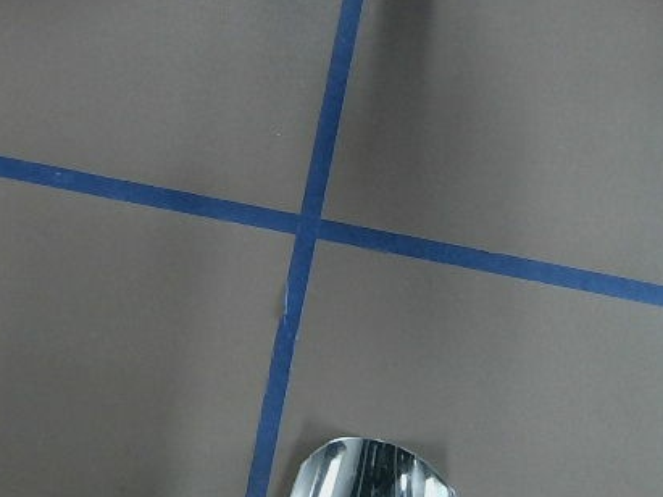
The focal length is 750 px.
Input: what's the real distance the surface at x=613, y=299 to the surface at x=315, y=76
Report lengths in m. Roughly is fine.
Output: Somewhere around 0.18m.
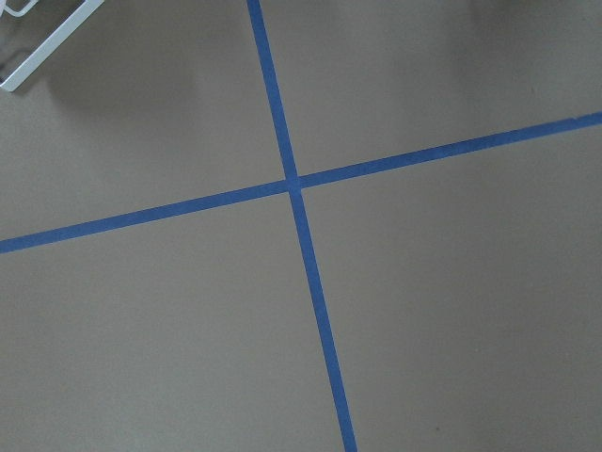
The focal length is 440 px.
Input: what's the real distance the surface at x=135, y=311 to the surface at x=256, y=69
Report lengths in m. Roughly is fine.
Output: Somewhere around 0.22m.
